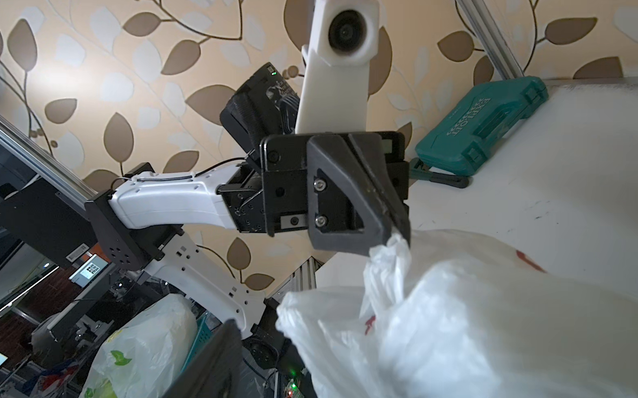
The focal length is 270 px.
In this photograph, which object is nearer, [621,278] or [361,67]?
[361,67]

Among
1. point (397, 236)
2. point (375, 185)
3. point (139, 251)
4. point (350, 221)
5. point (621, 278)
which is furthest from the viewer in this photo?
point (139, 251)

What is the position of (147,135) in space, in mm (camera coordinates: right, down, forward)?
(-439, -153, 692)

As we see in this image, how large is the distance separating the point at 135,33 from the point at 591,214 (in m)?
0.902

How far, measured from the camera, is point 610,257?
0.314 metres

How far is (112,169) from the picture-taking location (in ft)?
2.346

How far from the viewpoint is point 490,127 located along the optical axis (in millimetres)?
572

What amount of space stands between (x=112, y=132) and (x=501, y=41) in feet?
3.258

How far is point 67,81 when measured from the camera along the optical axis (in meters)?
0.635

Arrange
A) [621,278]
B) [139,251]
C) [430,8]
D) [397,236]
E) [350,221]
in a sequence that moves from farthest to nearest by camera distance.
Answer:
[430,8]
[139,251]
[621,278]
[350,221]
[397,236]

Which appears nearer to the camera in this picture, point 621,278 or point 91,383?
point 621,278

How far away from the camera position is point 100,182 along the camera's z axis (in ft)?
2.376

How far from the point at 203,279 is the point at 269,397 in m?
0.270

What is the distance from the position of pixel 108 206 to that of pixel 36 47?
0.553m

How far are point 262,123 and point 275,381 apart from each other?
0.506m

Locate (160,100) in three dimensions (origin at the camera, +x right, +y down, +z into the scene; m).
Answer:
(-0.394, -0.230, 0.665)

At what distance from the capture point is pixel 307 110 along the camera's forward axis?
6.89 inches

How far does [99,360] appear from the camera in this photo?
2.289 feet

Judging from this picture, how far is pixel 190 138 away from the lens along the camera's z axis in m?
0.702

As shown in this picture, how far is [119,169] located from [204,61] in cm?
35.3

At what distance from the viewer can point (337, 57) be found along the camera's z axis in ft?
0.528

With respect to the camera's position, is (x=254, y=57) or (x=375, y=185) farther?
(x=254, y=57)

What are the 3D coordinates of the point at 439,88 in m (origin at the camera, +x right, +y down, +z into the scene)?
(0.320, -0.276, 0.709)
